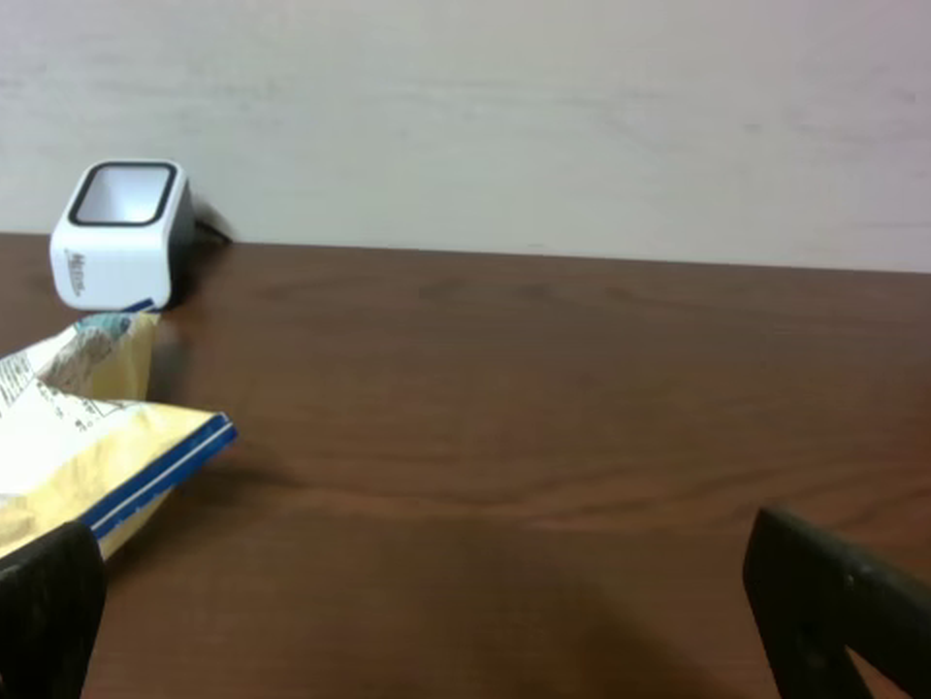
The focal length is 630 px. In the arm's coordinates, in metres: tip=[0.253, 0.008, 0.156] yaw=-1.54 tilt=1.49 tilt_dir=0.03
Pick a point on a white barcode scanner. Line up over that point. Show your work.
White barcode scanner: at (123, 233)
Where the gripper would land: below the image
Error right in the image ≈ -0.218 m
Error up in the image ≈ 0.383 m
Image right, in the arm's axes = (cos(yaw), sin(yaw)) = (cos(-1.54), sin(-1.54)) = (0.031, -1.000)
Image up, in the arm's axes = (-sin(yaw), cos(yaw)) = (1.000, 0.031)
Move = error right * image right + error up * image up = -0.218 * (0.031, -1.000) + 0.383 * (1.000, 0.031) = (0.376, 0.230) m
Target = tip + move = (0.253, 0.008) + (0.376, 0.230) = (0.629, 0.238) m
Length of the move = sqrt(0.376^2 + 0.230^2) = 0.441 m
Lined up before moving (within 0.02 m)? 0.441 >= 0.02, so no
